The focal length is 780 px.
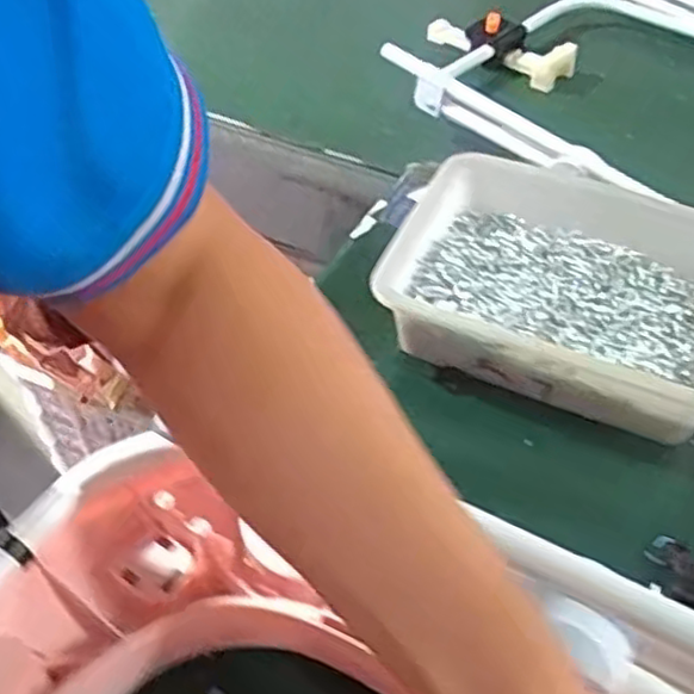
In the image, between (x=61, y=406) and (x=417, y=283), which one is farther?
(x=61, y=406)

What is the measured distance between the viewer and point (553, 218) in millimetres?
592

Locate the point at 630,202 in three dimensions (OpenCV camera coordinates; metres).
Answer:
(0.210, -0.108, 0.574)

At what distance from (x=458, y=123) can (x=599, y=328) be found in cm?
38.2

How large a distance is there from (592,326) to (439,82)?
401 mm

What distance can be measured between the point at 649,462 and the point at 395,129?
53.0 cm

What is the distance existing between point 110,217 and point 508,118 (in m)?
0.643

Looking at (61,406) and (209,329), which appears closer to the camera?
(209,329)

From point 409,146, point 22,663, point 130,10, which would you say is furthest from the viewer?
point 409,146

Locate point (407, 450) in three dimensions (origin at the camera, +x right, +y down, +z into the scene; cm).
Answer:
(2.1, 3.5, 26.7)

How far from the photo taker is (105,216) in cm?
23.2

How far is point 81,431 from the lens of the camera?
1.261 metres

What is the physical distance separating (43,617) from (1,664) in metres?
0.037

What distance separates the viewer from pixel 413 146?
888mm

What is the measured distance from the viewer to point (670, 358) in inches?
20.64

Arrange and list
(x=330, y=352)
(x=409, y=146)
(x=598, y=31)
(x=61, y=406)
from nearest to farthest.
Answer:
(x=330, y=352) < (x=409, y=146) < (x=598, y=31) < (x=61, y=406)

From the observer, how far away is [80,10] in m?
0.204

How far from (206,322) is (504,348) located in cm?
25.4

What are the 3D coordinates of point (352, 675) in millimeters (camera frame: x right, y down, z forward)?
(3, 156, 376)

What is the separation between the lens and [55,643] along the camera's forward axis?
39.3cm

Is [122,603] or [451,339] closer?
[122,603]

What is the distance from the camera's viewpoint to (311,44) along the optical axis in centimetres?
116.3

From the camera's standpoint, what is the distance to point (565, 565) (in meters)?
0.316
